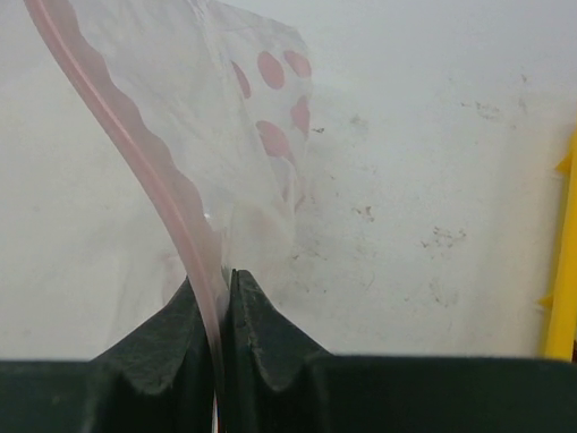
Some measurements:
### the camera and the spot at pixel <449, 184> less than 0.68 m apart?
yes

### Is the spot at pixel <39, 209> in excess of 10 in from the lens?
yes

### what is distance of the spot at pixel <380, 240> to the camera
The distance from the camera to the spot at pixel <380, 240> is 433 mm.

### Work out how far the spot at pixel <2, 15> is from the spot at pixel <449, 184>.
A straight line from the spot at pixel <2, 15> to the spot at pixel <449, 184> would be 546 mm long.

